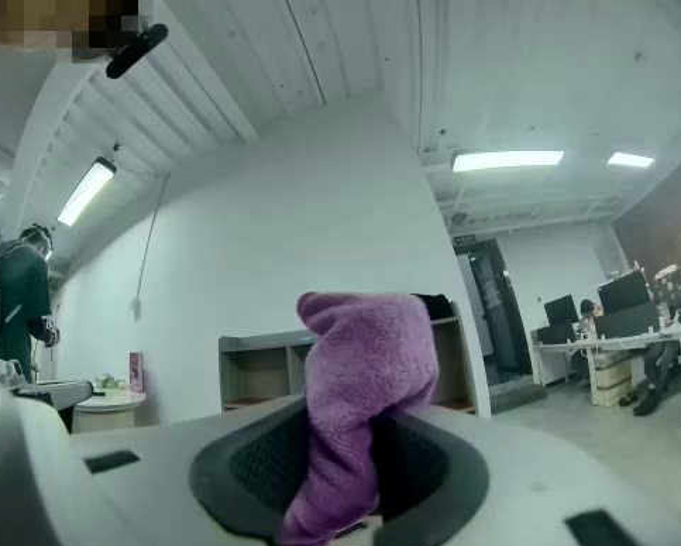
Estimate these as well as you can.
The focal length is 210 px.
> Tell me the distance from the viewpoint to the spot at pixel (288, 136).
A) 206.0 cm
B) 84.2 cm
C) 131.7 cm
C
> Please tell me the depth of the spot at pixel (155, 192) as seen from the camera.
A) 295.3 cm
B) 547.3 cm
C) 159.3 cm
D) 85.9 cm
C
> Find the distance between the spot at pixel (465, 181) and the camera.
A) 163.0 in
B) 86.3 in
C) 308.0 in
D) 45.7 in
B
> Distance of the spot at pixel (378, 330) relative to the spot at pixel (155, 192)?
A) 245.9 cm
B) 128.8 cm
A
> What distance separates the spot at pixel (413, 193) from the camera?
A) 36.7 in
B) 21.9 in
A
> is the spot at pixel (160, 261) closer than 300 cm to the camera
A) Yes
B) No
A
